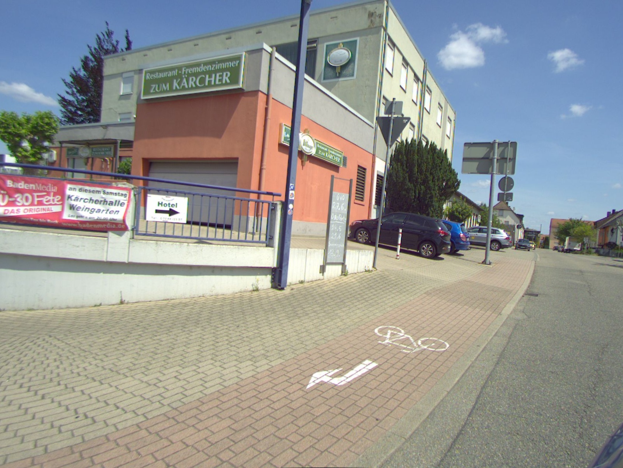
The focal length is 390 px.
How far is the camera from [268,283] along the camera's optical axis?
7110mm

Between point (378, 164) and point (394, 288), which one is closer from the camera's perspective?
point (394, 288)

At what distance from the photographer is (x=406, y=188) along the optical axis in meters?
18.8

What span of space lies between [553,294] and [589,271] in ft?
24.8

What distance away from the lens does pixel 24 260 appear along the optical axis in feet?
19.7

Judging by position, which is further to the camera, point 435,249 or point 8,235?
point 435,249

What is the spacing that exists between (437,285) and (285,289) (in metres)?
3.47

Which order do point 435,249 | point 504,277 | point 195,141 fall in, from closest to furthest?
point 504,277 → point 195,141 → point 435,249

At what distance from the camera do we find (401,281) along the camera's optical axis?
8138mm

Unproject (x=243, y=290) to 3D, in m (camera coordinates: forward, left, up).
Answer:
(6.81, 1.18, -0.95)

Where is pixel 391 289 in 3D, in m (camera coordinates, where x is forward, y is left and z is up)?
(7.39, -1.54, -1.03)

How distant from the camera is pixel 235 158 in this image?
11870 millimetres

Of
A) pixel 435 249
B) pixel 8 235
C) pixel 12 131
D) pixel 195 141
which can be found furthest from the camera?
pixel 12 131

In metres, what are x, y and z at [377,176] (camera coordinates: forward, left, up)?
(19.80, -3.46, 2.86)

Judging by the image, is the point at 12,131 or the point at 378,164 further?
the point at 12,131

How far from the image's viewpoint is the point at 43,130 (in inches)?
938

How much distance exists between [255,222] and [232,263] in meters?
0.81

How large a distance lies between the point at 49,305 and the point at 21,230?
3.75 ft

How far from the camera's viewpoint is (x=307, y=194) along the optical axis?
13.8 m

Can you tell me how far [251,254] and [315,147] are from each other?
308 inches

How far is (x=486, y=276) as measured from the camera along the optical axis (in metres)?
11.2

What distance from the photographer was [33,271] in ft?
19.7

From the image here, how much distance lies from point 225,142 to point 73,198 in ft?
20.5
